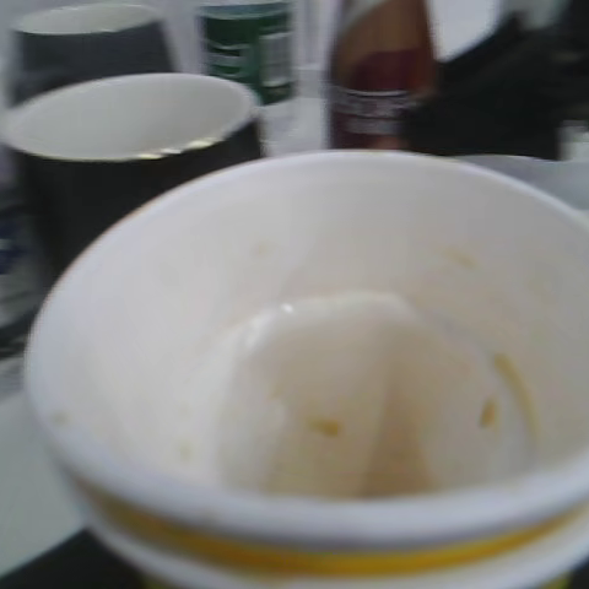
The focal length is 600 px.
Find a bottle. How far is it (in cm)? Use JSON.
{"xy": [246, 36], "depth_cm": 35.9}
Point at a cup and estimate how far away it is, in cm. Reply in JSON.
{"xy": [101, 146], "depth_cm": 22.5}
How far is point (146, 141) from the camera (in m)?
0.23
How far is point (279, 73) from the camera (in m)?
0.38
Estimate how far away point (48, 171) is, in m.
0.17
